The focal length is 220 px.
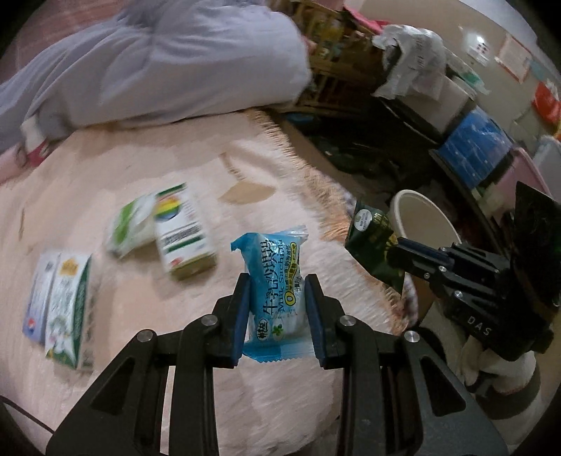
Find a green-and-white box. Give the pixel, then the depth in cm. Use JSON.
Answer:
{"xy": [184, 235], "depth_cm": 20.1}

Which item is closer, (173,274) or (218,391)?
(218,391)

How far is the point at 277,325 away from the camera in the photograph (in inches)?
4.13

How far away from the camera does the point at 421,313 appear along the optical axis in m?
0.25

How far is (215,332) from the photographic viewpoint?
0.07 metres

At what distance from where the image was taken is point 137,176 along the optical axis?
260 mm

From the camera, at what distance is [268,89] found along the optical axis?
315 millimetres

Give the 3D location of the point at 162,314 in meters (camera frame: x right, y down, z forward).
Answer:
(-0.112, 0.083, 0.177)

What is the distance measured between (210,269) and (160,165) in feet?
0.60

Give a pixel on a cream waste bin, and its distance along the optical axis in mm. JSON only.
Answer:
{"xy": [421, 218], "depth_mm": 476}

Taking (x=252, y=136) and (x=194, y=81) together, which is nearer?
(x=194, y=81)

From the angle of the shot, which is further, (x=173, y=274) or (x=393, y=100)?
(x=393, y=100)

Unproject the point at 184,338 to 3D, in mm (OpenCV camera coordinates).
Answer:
(-34, 40, 66)

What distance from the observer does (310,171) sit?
1.046 feet

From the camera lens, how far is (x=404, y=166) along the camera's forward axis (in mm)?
1293

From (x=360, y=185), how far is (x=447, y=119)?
711mm

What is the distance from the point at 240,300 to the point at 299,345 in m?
0.04

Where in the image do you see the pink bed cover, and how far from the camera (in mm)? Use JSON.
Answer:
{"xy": [105, 168], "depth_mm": 252}

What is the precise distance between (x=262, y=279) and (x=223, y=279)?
118 millimetres

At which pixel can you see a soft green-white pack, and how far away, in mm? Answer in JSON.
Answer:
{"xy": [132, 225], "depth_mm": 189}

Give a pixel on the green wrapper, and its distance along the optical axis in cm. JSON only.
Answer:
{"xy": [373, 242], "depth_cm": 15.8}

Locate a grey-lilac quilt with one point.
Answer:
[158,60]

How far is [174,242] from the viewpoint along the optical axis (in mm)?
195
